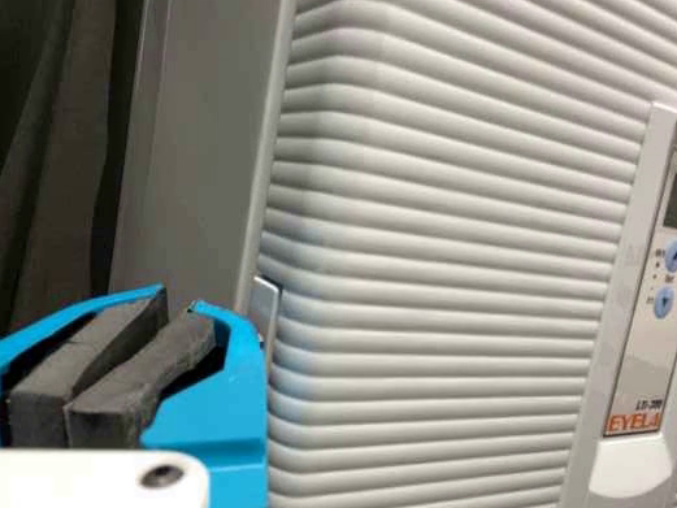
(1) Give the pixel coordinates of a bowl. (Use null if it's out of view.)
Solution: null
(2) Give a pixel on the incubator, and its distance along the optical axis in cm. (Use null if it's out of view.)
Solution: (448, 230), 17.2 cm
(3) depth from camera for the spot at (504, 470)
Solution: Roughly 20.2 cm
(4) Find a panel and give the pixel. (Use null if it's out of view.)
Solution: (667, 295)
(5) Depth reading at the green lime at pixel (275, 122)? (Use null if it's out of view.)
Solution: null
